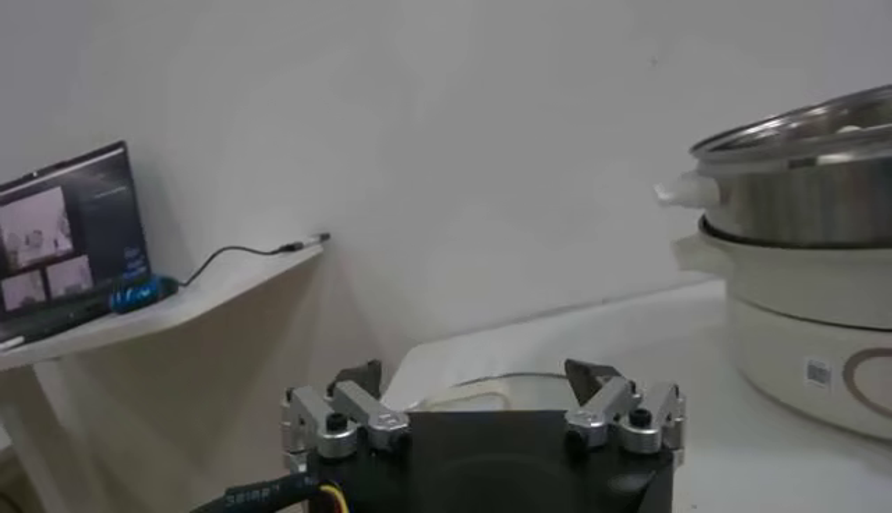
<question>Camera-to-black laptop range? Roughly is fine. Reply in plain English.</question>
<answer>It's 80 cm away.</answer>
